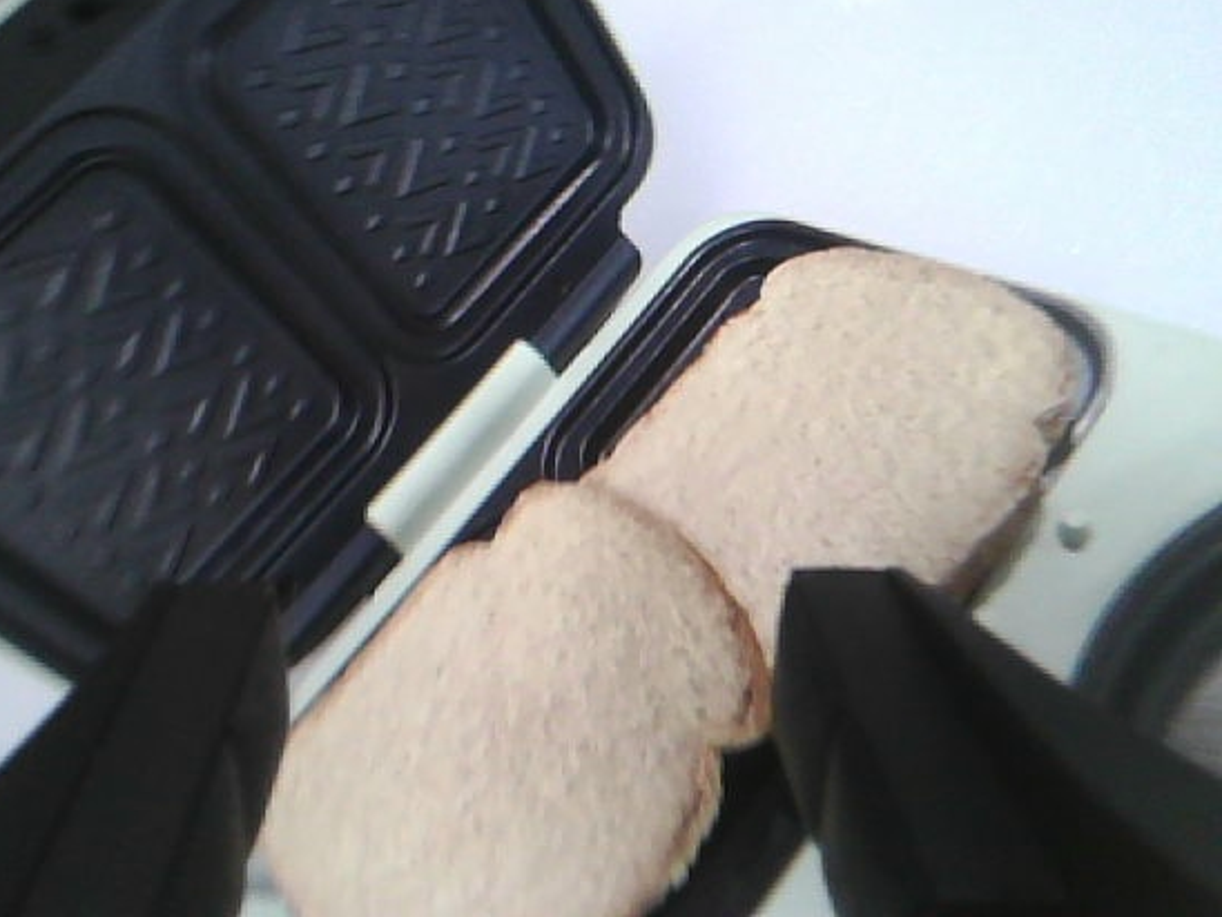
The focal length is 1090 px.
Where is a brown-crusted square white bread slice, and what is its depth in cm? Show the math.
Pixel: (868, 420)
Edges: (727, 586), (1003, 288)
Span in pixels = sqrt((1003 - 727)^2 + (586 - 288)^2) = 406 px
Actual span: about 10.5 cm
Distance = focal length * actual span / span in pixels = 1090 * 10.5 / 406 = 28.2 cm
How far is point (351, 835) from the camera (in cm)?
26.2
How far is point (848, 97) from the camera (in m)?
0.45
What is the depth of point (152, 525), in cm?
30.5
